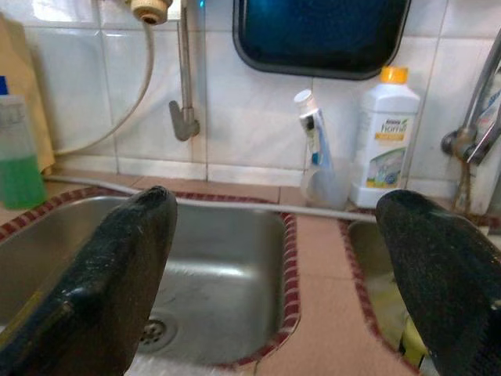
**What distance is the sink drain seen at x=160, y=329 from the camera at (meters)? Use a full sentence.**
The estimated depth of the sink drain seen at x=160, y=329 from the camera is 0.494 m.

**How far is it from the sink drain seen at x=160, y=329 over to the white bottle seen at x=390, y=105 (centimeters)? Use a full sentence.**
The distance from the sink drain seen at x=160, y=329 to the white bottle seen at x=390, y=105 is 49.6 cm.

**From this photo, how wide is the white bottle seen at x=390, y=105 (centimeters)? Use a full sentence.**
To grasp the white bottle seen at x=390, y=105, the gripper must open about 7.8 cm.

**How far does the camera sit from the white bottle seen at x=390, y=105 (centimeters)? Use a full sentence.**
The white bottle seen at x=390, y=105 appears at a camera distance of 47.2 cm.

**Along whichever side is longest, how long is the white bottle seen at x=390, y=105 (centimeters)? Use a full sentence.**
At its longest, the white bottle seen at x=390, y=105 measures roughly 22.6 cm.

